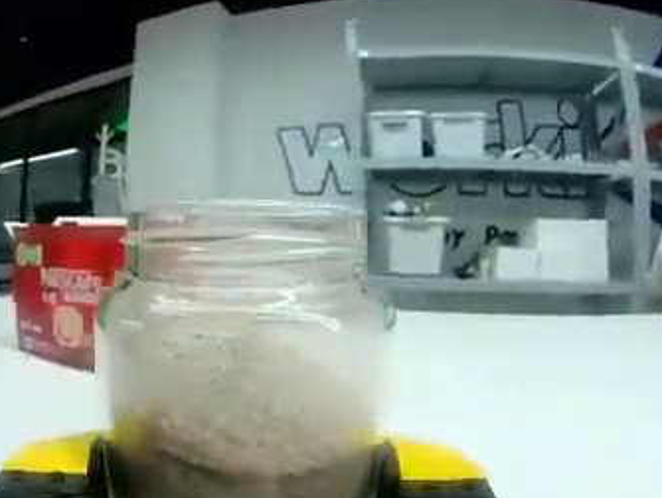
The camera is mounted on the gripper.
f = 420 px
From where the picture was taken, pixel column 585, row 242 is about six feet away.
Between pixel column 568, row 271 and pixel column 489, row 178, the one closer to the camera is pixel column 568, row 271.
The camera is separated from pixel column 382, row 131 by six feet.
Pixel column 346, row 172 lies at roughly eight feet from the camera.
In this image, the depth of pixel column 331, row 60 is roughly eight feet.
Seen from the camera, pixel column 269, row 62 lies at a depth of nine feet.
